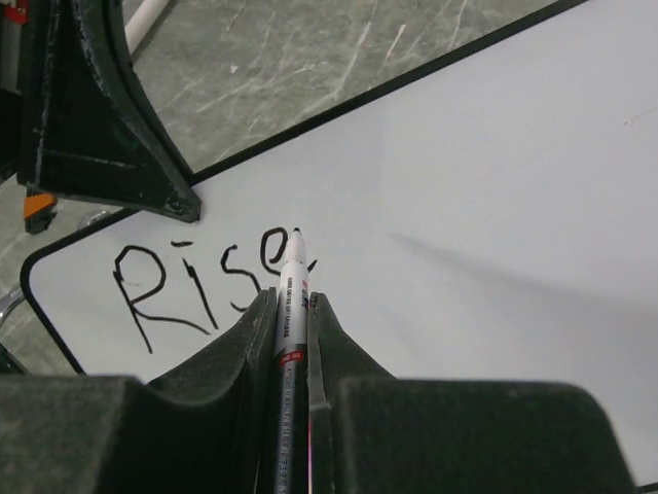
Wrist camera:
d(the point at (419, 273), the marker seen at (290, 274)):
12.9cm
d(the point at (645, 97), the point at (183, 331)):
28.4cm
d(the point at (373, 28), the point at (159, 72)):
29.0cm
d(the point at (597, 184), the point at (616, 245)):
3.6cm
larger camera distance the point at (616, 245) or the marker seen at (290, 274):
The point at (616, 245)
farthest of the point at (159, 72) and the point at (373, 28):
The point at (159, 72)
